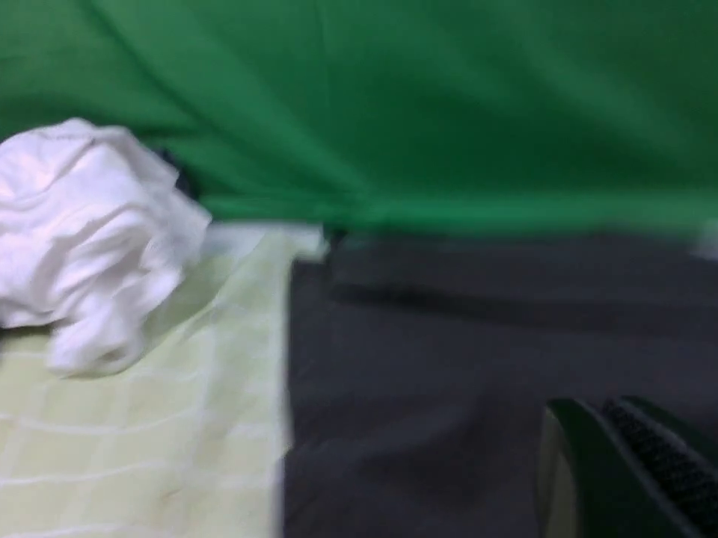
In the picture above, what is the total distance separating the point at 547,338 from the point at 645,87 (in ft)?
0.97

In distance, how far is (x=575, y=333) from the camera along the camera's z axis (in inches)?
18.18

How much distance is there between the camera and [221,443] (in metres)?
0.36

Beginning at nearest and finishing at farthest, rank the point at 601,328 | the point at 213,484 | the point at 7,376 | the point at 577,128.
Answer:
the point at 213,484
the point at 7,376
the point at 601,328
the point at 577,128

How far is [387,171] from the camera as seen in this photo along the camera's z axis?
65.9 centimetres

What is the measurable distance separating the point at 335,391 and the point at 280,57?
13.00 inches

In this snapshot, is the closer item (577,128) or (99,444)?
(99,444)

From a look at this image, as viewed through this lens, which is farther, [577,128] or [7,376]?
[577,128]

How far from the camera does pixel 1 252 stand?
40.8 cm

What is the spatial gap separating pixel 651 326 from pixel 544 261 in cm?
10.3

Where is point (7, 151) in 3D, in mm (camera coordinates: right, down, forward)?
(-243, -81, 461)

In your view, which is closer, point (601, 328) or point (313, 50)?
point (601, 328)

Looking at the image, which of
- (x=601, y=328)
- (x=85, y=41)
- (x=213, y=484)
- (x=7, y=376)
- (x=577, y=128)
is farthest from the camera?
(x=577, y=128)

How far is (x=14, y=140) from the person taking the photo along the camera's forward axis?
469 mm

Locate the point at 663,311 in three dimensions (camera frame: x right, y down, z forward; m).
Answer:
(0.214, 0.030, 0.487)

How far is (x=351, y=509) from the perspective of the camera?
320 millimetres

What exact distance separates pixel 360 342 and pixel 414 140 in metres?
0.28

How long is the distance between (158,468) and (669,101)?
53.7cm

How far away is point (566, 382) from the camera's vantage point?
416mm

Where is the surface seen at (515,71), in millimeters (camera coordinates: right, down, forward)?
(141, -179, 620)

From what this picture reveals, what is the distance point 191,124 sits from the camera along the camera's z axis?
1.967 feet

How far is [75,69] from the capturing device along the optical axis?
558mm

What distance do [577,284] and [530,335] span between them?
8.7cm
